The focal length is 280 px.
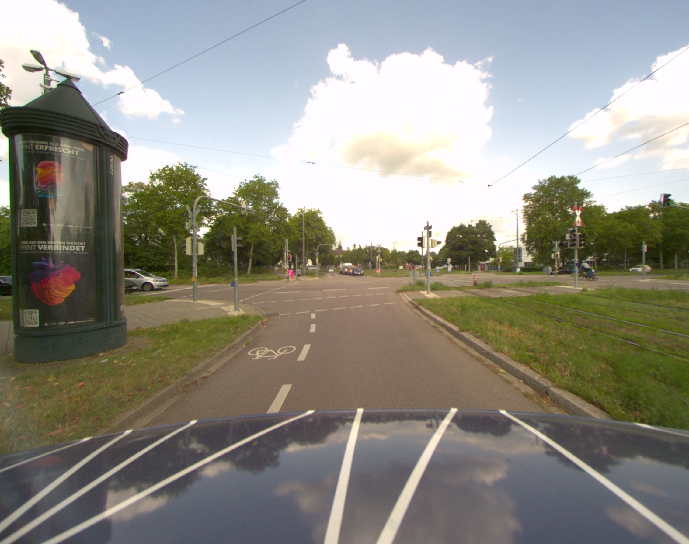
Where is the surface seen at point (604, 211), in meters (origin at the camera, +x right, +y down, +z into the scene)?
(53.98, -12.44, 53.89)

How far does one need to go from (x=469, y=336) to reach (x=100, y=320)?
23.8 feet

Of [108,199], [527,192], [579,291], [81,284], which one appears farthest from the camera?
[527,192]

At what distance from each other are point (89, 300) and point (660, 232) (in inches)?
4052

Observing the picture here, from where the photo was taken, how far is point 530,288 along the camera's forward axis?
17678 millimetres

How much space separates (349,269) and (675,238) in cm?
7909

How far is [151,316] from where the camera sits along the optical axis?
10.9m

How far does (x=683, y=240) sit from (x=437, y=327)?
9554cm

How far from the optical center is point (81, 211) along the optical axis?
540 centimetres

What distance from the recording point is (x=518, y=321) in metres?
7.45

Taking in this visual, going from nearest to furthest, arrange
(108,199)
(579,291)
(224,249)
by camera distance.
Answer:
(108,199) < (579,291) < (224,249)

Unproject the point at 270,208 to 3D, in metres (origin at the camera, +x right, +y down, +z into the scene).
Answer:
(-10.44, -9.18, 40.58)

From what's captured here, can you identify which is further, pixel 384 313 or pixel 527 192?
pixel 527 192

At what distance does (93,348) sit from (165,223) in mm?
36932

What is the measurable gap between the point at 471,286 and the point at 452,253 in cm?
5039

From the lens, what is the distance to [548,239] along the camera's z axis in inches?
1855

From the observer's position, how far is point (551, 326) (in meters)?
6.79

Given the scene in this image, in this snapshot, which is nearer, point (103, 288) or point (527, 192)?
point (103, 288)

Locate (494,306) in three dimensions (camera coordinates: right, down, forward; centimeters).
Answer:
(560, 130, 998)

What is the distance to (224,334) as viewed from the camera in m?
6.98

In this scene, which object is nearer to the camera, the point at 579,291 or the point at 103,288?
the point at 103,288

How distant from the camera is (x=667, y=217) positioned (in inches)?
2483

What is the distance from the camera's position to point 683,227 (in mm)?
59678
